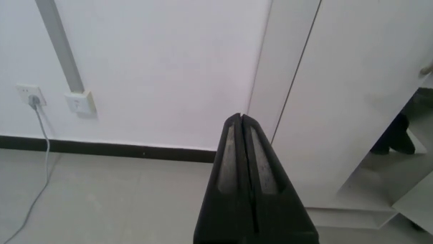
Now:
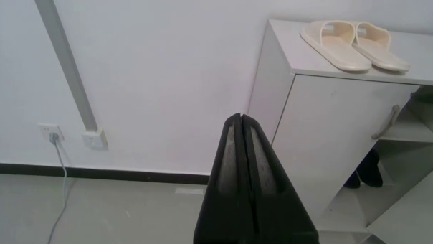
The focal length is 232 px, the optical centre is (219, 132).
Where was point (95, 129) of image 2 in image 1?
[81, 91]
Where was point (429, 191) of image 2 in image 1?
out of view
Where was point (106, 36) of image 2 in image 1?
out of view
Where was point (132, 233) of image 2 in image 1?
[123, 213]
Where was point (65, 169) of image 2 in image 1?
[49, 141]
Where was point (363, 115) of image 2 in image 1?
[412, 34]
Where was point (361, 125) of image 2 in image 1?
[407, 52]
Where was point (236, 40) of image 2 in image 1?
out of view
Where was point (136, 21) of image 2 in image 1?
out of view
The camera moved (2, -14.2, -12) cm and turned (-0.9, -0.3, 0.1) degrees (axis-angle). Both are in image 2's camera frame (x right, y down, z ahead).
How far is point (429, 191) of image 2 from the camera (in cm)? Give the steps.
Same point in image 1: out of view, so can't triangulate
Depth by eye ≈ 71.6 cm
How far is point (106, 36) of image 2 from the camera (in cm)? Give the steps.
Same point in image 1: out of view, so can't triangulate
Depth by eye ≈ 68.4 cm
